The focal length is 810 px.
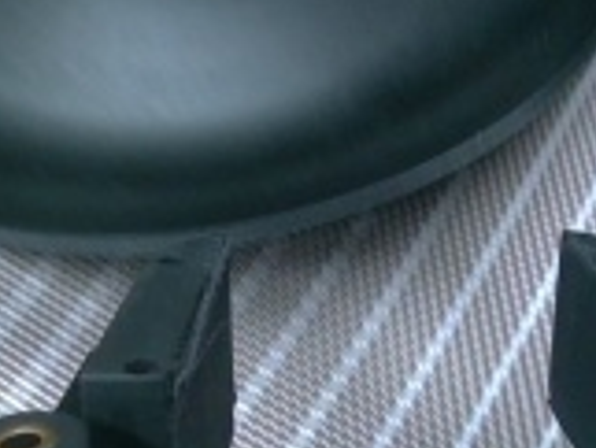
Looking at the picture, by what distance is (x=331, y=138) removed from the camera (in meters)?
0.17

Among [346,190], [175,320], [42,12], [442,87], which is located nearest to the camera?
[175,320]

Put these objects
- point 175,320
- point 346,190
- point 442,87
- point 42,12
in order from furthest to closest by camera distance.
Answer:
point 42,12
point 442,87
point 346,190
point 175,320

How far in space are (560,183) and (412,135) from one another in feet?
0.12

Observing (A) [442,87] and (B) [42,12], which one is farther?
(B) [42,12]

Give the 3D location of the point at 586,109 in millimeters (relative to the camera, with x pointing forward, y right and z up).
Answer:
(181, 66, 26)

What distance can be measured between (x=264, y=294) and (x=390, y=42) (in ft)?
0.22

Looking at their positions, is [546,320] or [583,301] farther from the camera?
[546,320]

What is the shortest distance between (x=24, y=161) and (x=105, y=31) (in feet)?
0.13

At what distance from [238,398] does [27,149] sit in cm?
7.3

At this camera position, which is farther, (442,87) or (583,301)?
(442,87)

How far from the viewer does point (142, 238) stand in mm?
145

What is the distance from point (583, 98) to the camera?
0.599 feet

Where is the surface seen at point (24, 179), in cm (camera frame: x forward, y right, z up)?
(16.9, -5.7, 0.9)

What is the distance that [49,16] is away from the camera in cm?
19.9

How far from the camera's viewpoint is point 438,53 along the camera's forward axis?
0.18 m

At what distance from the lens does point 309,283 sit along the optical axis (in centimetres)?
16.6

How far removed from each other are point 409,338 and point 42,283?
3.05 inches

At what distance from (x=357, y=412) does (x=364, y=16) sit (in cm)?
9.4

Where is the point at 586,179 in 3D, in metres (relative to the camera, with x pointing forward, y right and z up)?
(0.173, 0.063, 0.010)

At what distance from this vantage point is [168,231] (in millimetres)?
147

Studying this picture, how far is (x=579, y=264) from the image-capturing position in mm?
92

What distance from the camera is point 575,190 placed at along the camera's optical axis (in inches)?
6.75
